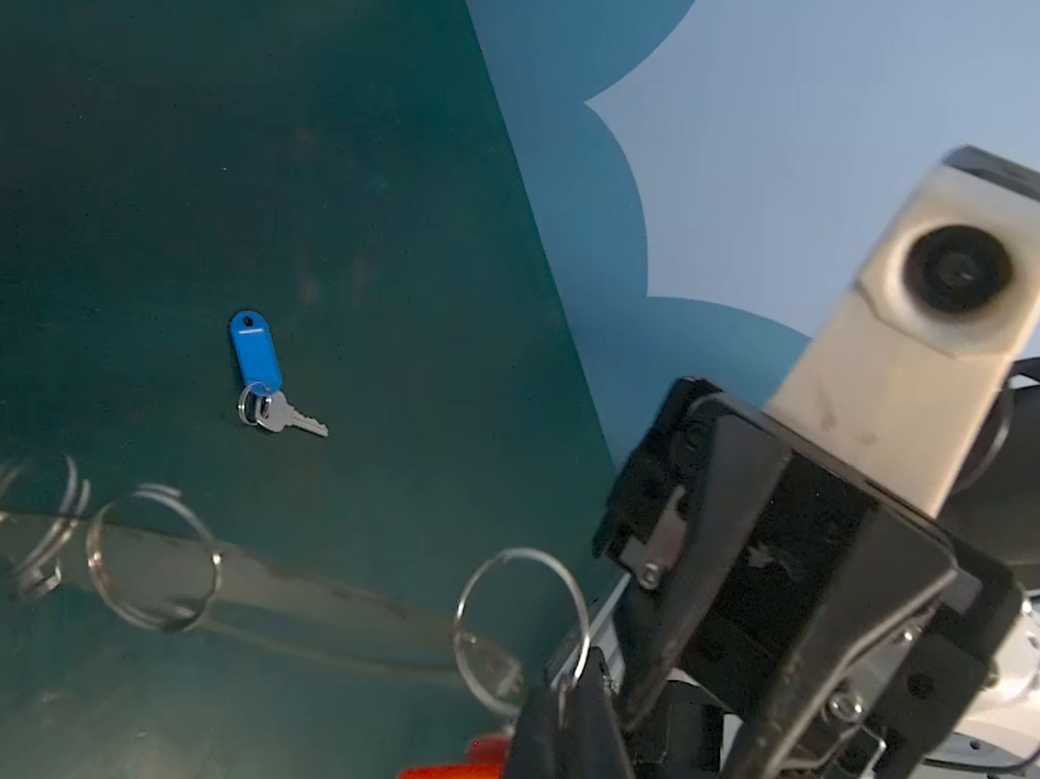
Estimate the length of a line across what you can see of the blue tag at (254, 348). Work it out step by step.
Actual size: about 4.8 cm
Edges: (244, 311), (267, 395)
Size in the image = sqrt((267 - 244)^2 + (395 - 311)^2) = 87 px
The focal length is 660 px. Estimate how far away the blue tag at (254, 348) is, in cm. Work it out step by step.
Depth = focal length * actual size / size in the image = 660 * 4.8 / 87 = 36.4 cm
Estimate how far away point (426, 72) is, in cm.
59.8
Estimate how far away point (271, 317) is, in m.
0.398
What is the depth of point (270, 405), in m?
0.379
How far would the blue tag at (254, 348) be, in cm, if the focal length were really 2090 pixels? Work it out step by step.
Depth = focal length * actual size / size in the image = 2090 * 4.8 / 87 = 115.3 cm
